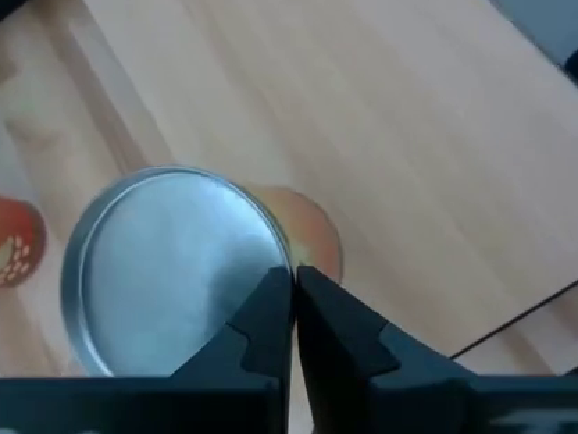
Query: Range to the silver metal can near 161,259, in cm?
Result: The depth is 13 cm.
